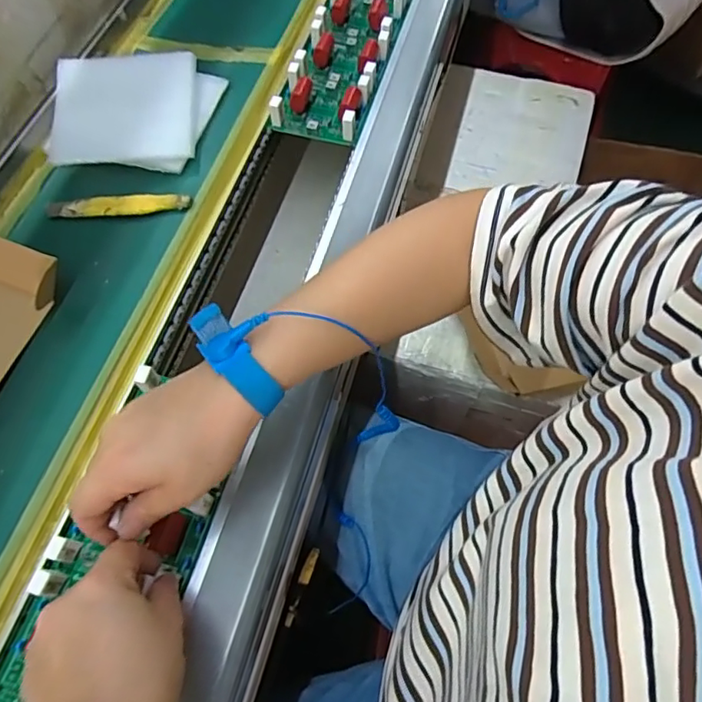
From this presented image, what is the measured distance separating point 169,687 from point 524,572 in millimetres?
176

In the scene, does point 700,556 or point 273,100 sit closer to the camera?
point 700,556

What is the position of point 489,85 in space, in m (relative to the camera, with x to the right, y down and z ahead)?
(0.225, -0.431, 0.873)

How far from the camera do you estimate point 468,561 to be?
1.042ft

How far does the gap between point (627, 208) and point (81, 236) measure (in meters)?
0.430

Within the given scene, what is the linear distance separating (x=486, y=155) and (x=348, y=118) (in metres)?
0.378

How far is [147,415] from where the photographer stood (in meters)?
0.284

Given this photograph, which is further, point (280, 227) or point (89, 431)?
point (280, 227)

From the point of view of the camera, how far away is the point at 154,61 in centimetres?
53.3

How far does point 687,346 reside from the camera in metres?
0.247

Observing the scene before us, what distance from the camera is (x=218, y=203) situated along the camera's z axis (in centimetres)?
49.0

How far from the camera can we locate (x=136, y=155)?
49.1 cm

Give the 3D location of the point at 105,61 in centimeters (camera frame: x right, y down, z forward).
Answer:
(-24.1, -28.4, 52.8)

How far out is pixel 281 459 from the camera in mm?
382

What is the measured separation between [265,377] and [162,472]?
7.3 centimetres

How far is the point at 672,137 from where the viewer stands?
1.376 m

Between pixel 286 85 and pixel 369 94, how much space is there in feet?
0.289

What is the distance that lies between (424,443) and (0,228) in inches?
17.44

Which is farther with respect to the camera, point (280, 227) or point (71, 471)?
point (280, 227)

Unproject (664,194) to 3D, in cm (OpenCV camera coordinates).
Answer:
(16.9, -8.4, 29.0)

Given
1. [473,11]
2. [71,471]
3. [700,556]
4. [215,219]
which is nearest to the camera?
[700,556]

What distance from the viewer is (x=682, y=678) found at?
0.189 metres

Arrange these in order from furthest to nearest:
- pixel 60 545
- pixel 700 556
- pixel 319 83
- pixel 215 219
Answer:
1. pixel 319 83
2. pixel 215 219
3. pixel 60 545
4. pixel 700 556
